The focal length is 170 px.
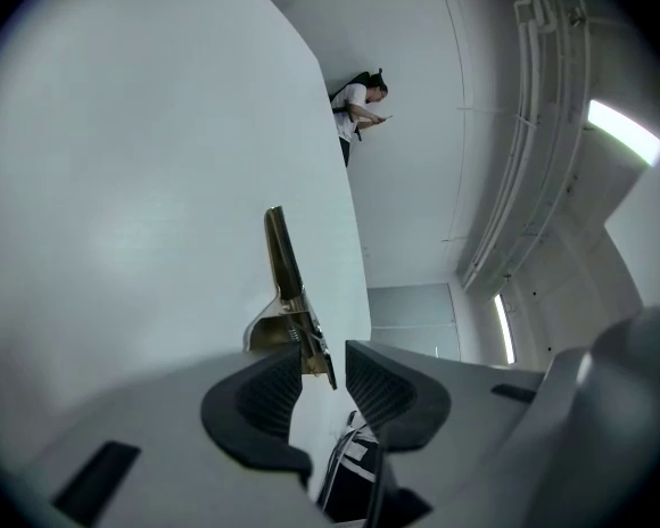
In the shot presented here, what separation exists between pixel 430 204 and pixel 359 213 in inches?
48.91

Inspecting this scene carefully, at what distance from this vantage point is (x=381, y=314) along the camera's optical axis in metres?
3.97

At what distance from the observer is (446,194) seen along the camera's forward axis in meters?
2.37

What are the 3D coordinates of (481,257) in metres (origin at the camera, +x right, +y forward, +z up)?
(2.923, 2.711, 0.109)

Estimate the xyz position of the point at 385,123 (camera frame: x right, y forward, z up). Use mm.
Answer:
(700, 1725, 1738)

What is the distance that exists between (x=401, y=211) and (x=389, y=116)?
152.5 cm

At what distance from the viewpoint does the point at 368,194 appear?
262.0 centimetres

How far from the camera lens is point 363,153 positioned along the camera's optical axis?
209.0cm

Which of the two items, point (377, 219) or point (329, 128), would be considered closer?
point (329, 128)

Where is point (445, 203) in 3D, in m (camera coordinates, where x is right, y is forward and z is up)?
(1.944, 2.502, 1.013)

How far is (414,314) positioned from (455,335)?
1.02 m

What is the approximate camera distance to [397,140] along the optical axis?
6.144ft

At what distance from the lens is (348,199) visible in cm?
40.1

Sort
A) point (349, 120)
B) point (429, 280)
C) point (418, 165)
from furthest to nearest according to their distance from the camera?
1. point (429, 280)
2. point (418, 165)
3. point (349, 120)

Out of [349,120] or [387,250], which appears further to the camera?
[387,250]

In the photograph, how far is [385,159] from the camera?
2126mm

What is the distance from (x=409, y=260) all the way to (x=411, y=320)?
1.39 meters

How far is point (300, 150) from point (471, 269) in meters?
4.27

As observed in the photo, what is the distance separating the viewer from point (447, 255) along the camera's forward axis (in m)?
3.51

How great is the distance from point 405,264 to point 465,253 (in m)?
1.44

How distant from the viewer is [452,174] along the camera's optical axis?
2087 mm

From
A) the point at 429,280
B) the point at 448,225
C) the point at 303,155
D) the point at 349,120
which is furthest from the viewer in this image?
the point at 429,280

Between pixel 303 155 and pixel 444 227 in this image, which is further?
pixel 444 227
